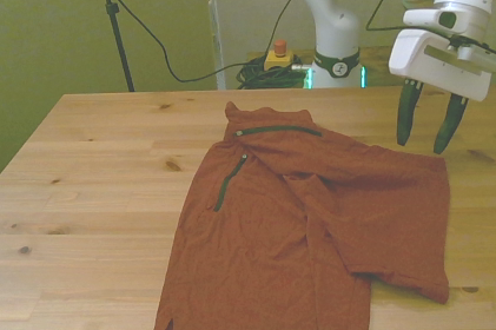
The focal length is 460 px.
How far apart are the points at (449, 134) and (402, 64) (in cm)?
16.6
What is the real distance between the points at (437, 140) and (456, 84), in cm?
10.0
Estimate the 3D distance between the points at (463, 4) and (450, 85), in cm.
12.3
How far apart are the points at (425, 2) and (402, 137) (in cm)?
23.5
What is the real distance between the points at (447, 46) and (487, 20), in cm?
6.9
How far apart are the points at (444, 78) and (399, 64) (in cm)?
8.7
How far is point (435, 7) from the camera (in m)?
0.716
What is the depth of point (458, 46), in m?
0.692
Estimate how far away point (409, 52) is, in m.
0.662
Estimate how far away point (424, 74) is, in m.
0.685
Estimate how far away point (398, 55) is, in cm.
67.7
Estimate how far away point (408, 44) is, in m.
0.669
